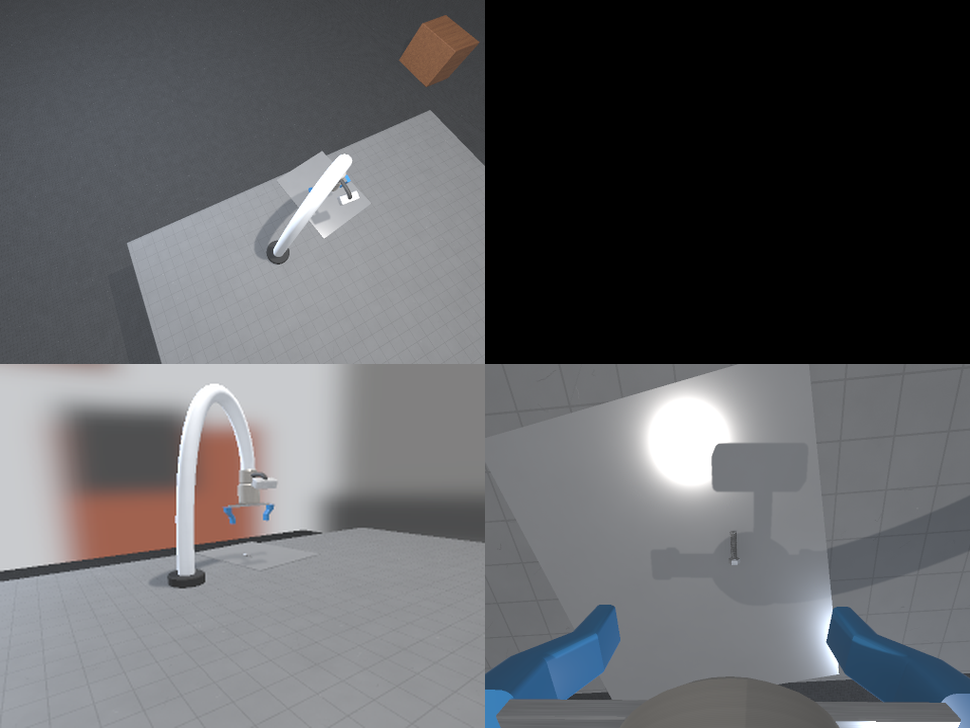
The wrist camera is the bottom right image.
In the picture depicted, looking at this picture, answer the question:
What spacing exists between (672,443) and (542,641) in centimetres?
25.8

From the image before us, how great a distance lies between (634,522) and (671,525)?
34 mm

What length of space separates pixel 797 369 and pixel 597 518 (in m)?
0.203

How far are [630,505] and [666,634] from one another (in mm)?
141

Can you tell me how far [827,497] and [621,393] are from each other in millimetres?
190

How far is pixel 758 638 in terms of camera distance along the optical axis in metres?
0.266

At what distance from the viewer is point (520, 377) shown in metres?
0.179

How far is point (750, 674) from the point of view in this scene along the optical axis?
28.3 cm

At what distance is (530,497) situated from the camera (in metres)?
0.207

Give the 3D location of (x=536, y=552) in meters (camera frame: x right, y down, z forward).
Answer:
(-0.184, 0.006, 0.225)

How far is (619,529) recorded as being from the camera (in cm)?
22.0

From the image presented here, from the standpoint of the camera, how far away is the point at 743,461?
0.204 meters

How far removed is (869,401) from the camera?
7.66 inches

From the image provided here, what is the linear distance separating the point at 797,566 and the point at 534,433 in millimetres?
254

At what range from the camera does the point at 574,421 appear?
0.188 metres

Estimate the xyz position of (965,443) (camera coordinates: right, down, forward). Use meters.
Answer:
(0.193, -0.084, 0.208)

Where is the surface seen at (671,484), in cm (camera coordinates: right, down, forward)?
(-4.9, -5.4, 20.8)

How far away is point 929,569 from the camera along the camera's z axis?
24.6 cm
